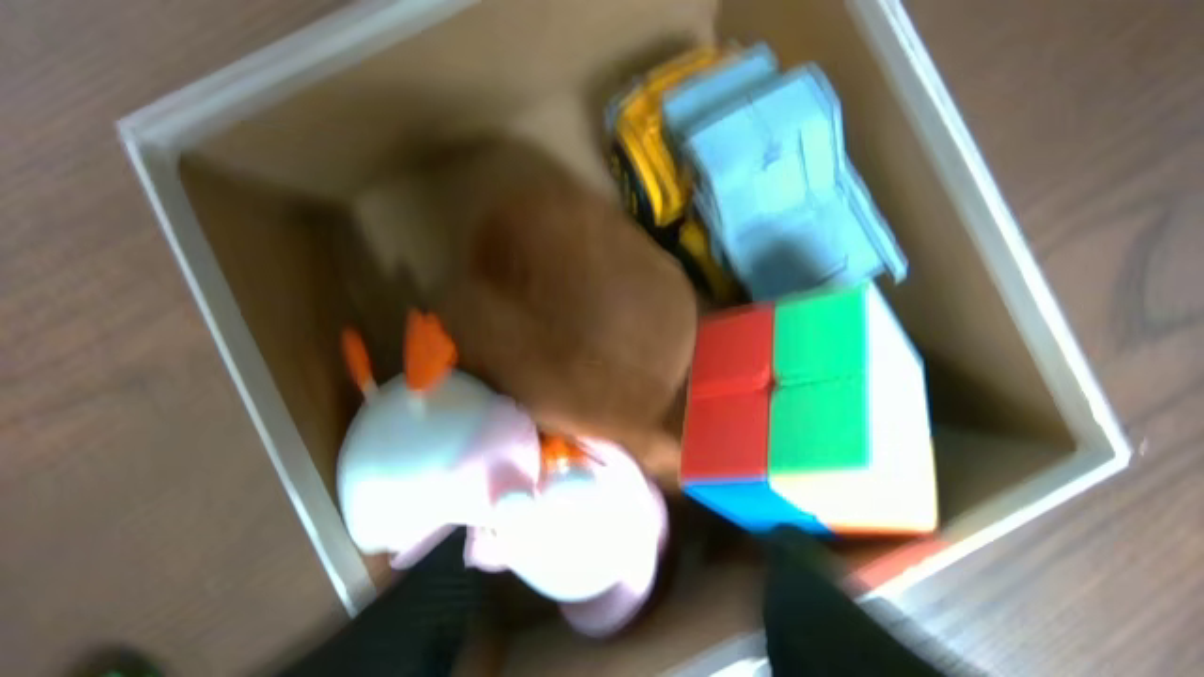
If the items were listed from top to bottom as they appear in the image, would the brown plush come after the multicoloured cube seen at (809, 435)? No
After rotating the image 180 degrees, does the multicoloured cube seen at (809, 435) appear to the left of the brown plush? Yes
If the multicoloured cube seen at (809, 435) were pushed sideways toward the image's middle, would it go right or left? Left
